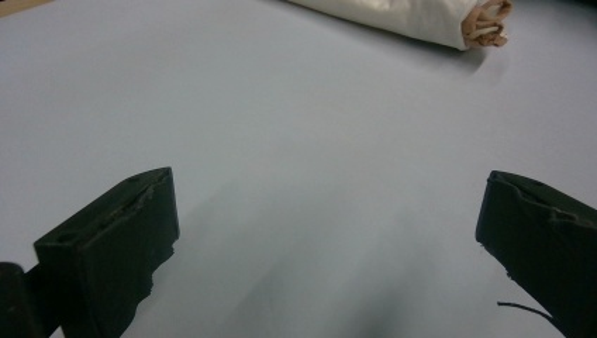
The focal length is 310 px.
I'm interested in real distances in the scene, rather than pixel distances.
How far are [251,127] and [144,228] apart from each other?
0.114m

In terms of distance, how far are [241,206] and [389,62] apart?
0.157 metres

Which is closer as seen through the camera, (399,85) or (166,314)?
(166,314)

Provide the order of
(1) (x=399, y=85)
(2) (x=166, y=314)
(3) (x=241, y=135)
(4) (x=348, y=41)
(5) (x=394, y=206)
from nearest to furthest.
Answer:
(2) (x=166, y=314) → (5) (x=394, y=206) → (3) (x=241, y=135) → (1) (x=399, y=85) → (4) (x=348, y=41)

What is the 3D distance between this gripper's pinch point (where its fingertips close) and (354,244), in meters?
0.037

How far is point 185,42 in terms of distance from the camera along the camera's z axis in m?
0.237

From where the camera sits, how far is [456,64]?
227 mm

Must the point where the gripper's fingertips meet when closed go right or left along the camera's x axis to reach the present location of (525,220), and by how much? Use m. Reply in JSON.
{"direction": "right", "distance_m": 0.043}

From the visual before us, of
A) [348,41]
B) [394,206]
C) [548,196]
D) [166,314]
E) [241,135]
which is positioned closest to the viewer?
[548,196]

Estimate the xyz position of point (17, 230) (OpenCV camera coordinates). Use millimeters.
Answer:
(-125, 28, 136)

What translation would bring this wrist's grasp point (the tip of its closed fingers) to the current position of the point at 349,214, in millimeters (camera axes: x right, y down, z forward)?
(14, 15, 30)

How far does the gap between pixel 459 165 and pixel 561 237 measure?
0.106 metres

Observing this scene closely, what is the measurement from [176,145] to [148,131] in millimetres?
22

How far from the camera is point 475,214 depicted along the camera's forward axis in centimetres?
14.3

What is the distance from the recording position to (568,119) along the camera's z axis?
0.189m

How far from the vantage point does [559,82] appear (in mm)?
215

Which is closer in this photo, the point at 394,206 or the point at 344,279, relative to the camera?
the point at 344,279

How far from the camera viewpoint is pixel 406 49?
237mm

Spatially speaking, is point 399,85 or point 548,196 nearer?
point 548,196

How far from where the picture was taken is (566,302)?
0.206 ft

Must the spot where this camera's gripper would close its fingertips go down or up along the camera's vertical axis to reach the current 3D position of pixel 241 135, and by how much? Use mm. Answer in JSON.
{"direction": "up", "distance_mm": 25}

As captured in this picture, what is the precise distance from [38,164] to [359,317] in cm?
17.7

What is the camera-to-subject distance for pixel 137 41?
238mm

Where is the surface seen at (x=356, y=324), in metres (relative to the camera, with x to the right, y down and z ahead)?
(0.022, 0.058, 0.113)

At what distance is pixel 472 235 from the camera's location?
13.6 centimetres

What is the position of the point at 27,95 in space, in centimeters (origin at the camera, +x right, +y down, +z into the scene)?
(-17.4, -4.8, 19.6)

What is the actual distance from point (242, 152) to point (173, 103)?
0.207 feet
